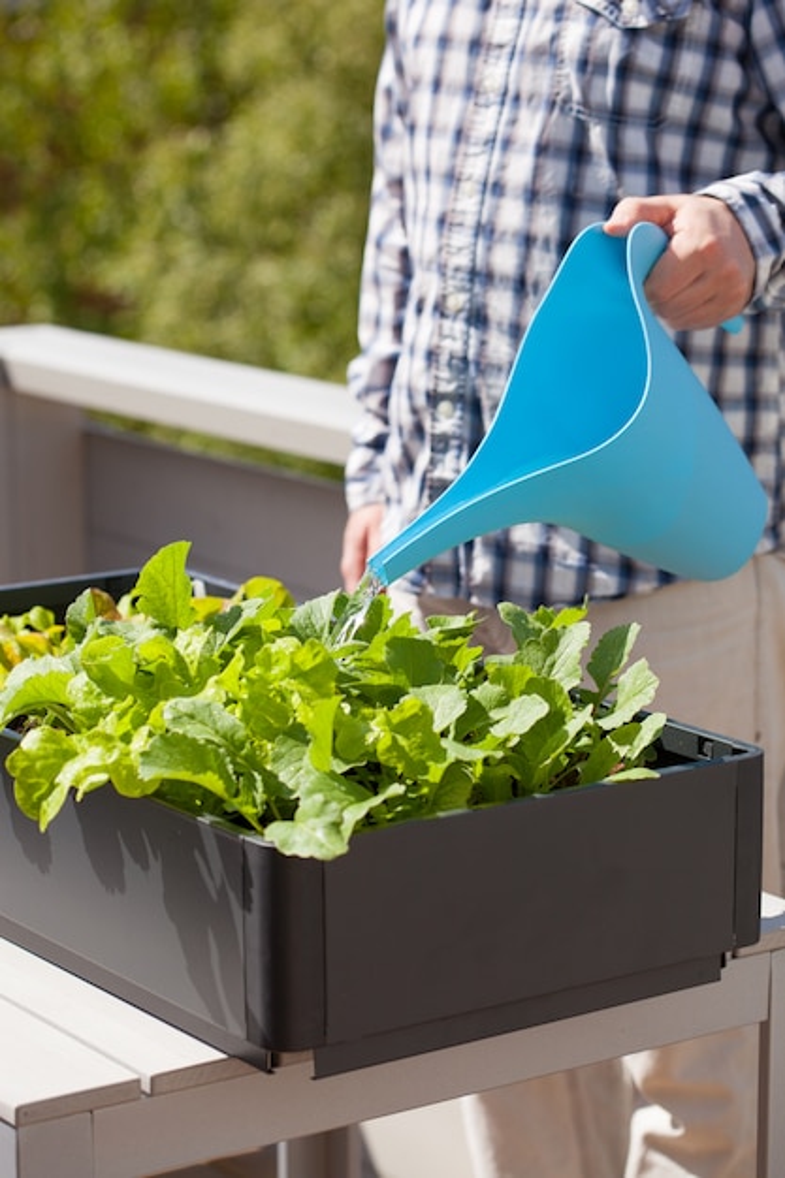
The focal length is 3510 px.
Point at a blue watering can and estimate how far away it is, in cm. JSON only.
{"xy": [603, 433], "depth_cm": 262.4}
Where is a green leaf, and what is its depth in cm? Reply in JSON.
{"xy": [631, 695], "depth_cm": 230.2}
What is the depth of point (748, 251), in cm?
272.7
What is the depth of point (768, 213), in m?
2.762
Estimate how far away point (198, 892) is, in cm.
219.5
